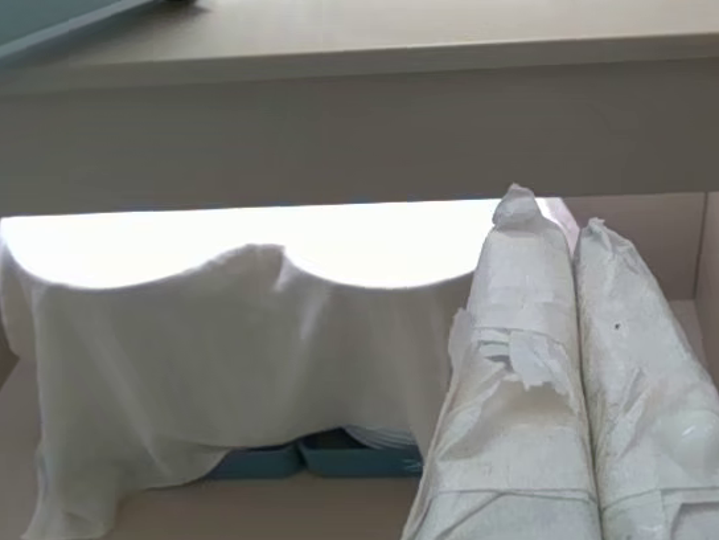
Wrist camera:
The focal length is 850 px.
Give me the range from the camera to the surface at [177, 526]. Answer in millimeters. Close to 856mm.
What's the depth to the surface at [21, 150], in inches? About 21.6in from the camera.
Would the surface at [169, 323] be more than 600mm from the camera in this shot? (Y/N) Y
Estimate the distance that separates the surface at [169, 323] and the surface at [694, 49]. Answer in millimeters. Around 507mm.
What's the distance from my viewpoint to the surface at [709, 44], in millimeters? Approximately 432mm.
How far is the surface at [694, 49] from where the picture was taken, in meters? About 0.435m from the camera.
